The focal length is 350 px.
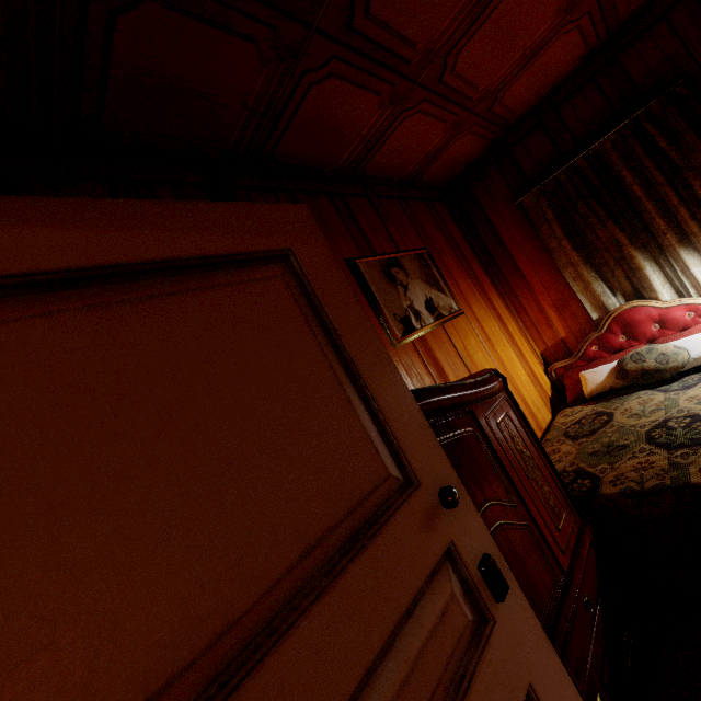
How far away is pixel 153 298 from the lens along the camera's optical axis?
65 centimetres

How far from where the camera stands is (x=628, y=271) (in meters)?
2.85

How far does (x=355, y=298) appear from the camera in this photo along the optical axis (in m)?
1.01

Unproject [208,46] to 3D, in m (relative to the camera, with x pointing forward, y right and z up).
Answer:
(1.29, -0.52, 1.12)

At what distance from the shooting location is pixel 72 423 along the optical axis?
1.65ft

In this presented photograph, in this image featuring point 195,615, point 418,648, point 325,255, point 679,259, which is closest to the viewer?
point 195,615

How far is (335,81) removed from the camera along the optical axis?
172 cm

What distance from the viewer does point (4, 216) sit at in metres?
0.56

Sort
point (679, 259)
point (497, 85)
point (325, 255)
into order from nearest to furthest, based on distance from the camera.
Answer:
point (325, 255) < point (497, 85) < point (679, 259)

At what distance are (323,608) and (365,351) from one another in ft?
1.86

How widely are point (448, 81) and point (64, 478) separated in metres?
2.67

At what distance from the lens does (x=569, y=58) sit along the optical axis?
2.60m

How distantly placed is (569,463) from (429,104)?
7.99 ft

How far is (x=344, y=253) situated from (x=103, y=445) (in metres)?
1.90

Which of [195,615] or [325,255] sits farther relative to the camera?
[325,255]

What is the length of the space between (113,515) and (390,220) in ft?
8.83

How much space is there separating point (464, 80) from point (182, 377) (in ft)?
8.49

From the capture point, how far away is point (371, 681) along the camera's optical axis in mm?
630

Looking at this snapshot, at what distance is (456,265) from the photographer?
10.5 ft

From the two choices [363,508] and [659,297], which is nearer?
[363,508]

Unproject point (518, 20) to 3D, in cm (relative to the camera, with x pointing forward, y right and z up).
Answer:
(197, 94, 185)

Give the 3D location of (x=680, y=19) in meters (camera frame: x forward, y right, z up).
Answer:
(2.41, 2.27, 2.28)

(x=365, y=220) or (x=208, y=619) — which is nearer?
(x=208, y=619)
